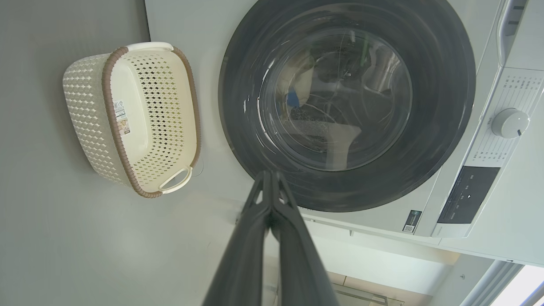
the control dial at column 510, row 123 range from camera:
36.6 centimeters
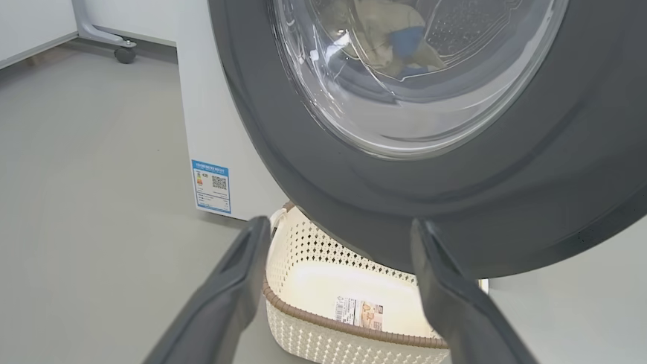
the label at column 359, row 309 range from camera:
58.2 centimeters
